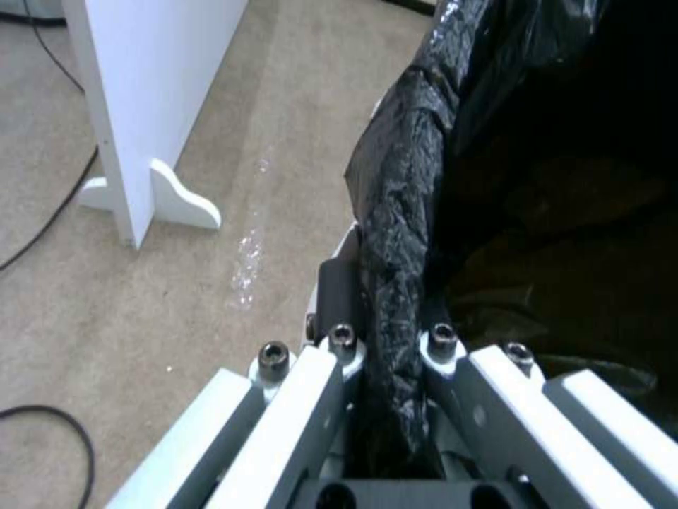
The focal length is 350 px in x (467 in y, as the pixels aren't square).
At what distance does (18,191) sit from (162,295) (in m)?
0.37

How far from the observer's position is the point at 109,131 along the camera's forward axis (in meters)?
0.52

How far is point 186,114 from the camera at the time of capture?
0.87 m

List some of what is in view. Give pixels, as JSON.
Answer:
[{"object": "bag", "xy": [402, 211]}]

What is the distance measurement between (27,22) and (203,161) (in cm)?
71.1

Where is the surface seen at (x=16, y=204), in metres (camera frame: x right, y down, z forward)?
(-0.650, -0.075, 0.693)

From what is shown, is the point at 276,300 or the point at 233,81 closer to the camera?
the point at 276,300

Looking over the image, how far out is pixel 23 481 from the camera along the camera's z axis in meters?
0.46

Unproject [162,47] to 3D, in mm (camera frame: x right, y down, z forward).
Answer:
(-343, -303, 671)

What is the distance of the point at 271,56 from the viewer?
4.276ft

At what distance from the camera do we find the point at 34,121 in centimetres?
83.3

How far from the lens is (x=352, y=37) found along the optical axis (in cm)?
159.0

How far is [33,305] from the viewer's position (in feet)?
1.92

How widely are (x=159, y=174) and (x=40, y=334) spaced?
0.28 m

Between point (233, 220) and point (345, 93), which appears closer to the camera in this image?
point (233, 220)

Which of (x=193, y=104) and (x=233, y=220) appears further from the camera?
(x=193, y=104)

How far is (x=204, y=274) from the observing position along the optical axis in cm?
70.3

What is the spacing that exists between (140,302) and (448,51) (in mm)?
668
